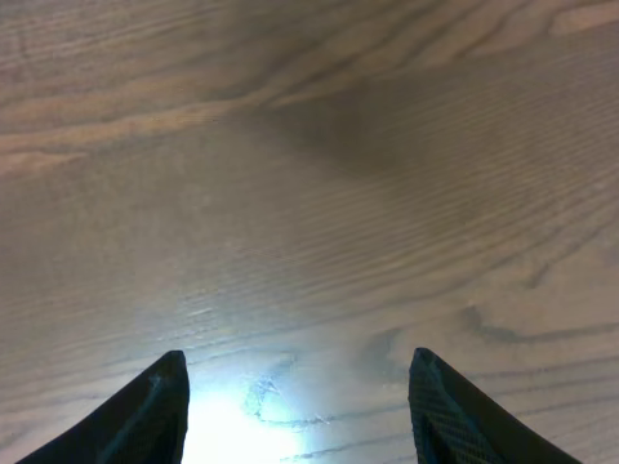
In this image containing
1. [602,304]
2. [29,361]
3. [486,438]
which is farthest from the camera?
[602,304]

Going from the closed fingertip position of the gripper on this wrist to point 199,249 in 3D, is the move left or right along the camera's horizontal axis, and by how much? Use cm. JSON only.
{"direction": "left", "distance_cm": 7.6}

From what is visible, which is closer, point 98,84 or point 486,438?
point 486,438

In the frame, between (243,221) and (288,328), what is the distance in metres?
0.083

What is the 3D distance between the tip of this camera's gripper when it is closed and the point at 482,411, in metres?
0.042

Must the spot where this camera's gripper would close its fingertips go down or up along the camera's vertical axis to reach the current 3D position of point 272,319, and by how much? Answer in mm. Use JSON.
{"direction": "down", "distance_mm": 28}

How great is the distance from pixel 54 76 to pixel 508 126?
34.1 centimetres

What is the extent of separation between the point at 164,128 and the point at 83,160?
0.064 meters

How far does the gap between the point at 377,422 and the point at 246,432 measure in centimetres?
9.2

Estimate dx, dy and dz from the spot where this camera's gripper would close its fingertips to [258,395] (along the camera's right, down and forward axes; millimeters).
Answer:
(-33, 81, 200)

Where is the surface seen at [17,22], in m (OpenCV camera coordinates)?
(-0.219, -0.157, 0.303)

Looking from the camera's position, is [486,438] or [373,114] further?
[373,114]

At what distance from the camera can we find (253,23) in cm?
31.2

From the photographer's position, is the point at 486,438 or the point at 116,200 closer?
the point at 486,438

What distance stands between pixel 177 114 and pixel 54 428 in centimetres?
24.0

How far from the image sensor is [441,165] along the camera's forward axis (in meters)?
0.313

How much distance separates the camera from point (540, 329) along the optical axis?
1.012 feet

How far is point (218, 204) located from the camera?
30.2 centimetres

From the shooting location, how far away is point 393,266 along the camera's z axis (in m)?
0.306

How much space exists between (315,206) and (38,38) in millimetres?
243

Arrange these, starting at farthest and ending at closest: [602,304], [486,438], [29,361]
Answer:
1. [602,304]
2. [29,361]
3. [486,438]

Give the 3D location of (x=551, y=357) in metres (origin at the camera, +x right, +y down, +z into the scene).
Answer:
(0.175, 0.091, 0.307)

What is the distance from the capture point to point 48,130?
29.9 cm

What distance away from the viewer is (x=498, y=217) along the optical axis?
0.312m

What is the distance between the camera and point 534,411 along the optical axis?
0.304m

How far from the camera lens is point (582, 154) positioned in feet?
1.046

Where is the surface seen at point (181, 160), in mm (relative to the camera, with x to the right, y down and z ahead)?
(-94, -52, 303)
